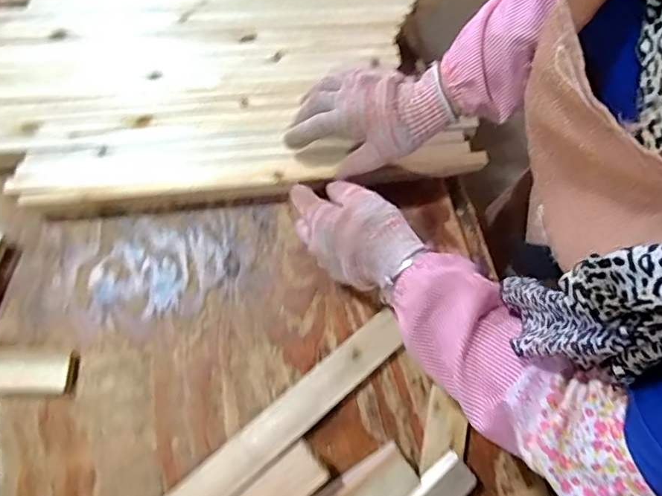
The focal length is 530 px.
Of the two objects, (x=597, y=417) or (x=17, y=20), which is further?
(x=17, y=20)

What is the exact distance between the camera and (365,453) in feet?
1.757

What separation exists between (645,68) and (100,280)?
21.37 inches

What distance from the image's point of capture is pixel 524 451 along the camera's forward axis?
33.5 centimetres

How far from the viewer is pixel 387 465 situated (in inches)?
19.42

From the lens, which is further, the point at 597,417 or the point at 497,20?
the point at 497,20

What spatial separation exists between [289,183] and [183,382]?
23.2 cm

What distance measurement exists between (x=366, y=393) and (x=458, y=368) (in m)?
0.179

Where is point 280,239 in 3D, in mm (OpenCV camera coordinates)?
(-54, -10, 606)

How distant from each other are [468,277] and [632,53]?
7.92 inches

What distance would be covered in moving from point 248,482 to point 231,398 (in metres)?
0.084

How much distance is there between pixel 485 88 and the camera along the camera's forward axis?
472mm

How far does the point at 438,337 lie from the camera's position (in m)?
0.417

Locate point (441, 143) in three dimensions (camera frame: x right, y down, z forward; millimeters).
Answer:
(126, -119, 591)

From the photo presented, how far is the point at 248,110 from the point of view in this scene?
0.604 meters

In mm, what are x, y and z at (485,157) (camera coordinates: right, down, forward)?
(176, -102, 584)

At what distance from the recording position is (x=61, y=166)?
1.914 feet

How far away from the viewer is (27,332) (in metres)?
0.568

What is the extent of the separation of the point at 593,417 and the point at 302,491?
27.4 cm

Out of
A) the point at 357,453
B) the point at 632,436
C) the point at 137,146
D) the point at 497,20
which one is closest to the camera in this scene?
the point at 632,436

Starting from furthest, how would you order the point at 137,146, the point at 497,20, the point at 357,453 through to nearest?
the point at 137,146, the point at 357,453, the point at 497,20

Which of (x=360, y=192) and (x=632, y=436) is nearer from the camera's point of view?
(x=632, y=436)

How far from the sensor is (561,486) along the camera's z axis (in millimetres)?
314
